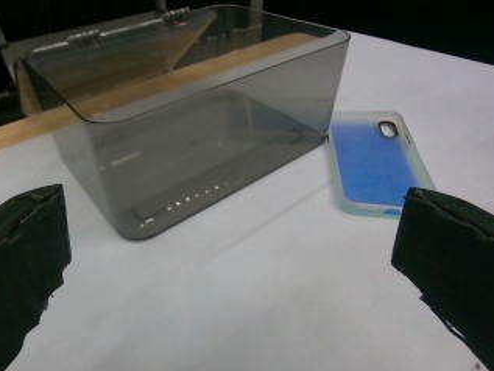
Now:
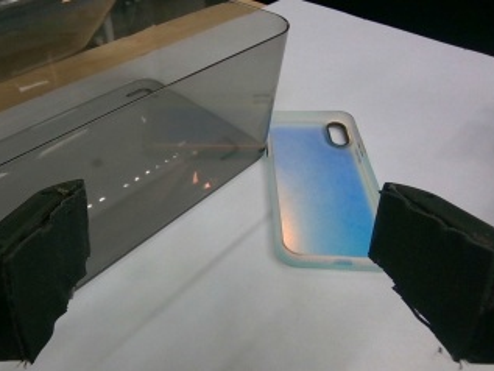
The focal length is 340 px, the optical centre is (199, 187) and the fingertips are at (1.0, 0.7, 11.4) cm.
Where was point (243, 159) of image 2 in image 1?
[308, 144]
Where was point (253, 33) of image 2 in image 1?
[317, 47]
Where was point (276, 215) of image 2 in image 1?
[337, 180]
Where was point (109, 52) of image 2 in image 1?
[193, 71]
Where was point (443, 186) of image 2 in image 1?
[482, 168]
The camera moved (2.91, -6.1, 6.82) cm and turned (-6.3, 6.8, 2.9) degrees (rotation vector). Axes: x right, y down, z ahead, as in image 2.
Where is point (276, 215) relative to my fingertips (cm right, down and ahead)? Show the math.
Same point in image 1: (337, 180)
Lens distortion: small
Corrected for the turn = (337, 180) rotated by (6.3, -6.8, -2.9) degrees = (292, 138)
Disparity in y = 138 - 215 = -77 px
Pixels from centre = 138 - 187 = -49 px
Depth = (focal length · move down - pixels from centre · move ahead) / disparity = (340 · (-6.1) - (-49) · 6.82) / (-77) = (-2074 - (-334.18)) / (-77) = -1739.82 / (-77) = 22.6 cm
Right of the camera = (x - centre x) · depth / focal length = (276 - 199) · 22.6 / 340 = 5.1 cm
Down from the camera = (y - centre y) · depth / focal length = (215 - 187) · 22.6 / 340 = 1.9 cm
Offset = (right, down, depth) - fingertips = (5.1, 1.9, 22.6) - (1.0, 0.7, 11.4) = (4.1, 1.2, 11.2) cm
Would the fingertips close on that exact spot? no
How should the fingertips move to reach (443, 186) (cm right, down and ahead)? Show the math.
Same point in image 1: (482, 168)
Lens distortion: small
Corrected for the turn = (482, 168) rotated by (6.3, -6.8, -2.9) degrees = (421, 121)
Disparity in y = 121 - 186 = -65 px
Pixels from centre = 121 - 187 = -66 px
Depth = (focal length · move down - pixels from centre · move ahead) / disparity = (340 · (-6.1) - (-66) · 6.82) / (-65) = (-2074 - (-450.12)) / (-65) = -1623.88 / (-65) = 25.0 cm
Right of the camera ≈ 18.2 cm
Down from the camera ≈ -0.1 cm
Offset = (right, down, depth) - fingertips = (18.2, -0.1, 25.0) - (1.0, 0.7, 11.4) = (17.2, -0.8, 13.6) cm
Would the fingertips close on that exact spot? no
